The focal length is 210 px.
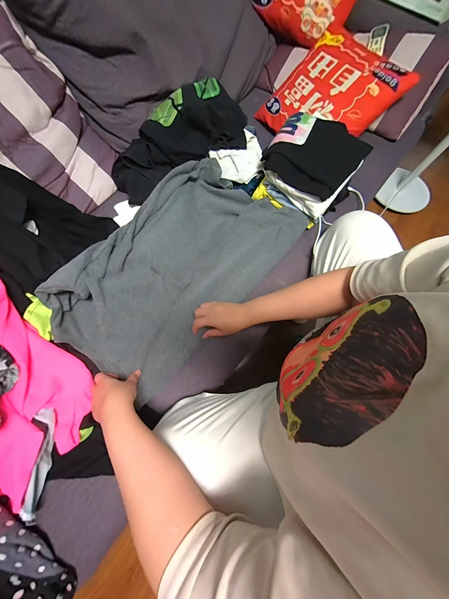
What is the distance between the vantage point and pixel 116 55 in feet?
1.852

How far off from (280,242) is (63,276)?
56.4 cm

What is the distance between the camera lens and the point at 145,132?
591 mm

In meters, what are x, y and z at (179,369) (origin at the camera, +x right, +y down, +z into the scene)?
(-0.108, 0.168, 0.517)

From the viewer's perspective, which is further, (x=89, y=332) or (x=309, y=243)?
(x=309, y=243)

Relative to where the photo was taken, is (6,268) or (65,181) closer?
(6,268)

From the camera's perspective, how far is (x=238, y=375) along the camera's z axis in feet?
3.283

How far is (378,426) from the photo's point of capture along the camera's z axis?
20.4cm

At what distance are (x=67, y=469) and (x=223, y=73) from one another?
1372 millimetres

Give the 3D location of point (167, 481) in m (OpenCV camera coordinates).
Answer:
(-0.075, 0.240, 0.282)

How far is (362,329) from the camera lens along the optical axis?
283 mm

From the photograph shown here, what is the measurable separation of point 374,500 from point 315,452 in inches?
2.27

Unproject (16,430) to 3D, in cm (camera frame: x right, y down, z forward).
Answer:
(-38.1, 24.0, 39.0)

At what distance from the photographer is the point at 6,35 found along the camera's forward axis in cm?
48.3

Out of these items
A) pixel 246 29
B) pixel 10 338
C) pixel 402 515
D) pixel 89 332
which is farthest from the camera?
pixel 246 29

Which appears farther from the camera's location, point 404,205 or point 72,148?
point 404,205

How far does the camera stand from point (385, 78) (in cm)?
63.2

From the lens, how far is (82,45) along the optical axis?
518mm

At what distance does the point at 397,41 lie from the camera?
0.722 metres

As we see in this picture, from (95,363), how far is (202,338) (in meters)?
0.250

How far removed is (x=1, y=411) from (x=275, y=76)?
1.308 m

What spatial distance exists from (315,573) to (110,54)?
1.008 m

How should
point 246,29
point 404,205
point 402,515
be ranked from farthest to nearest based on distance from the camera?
point 404,205 > point 246,29 > point 402,515
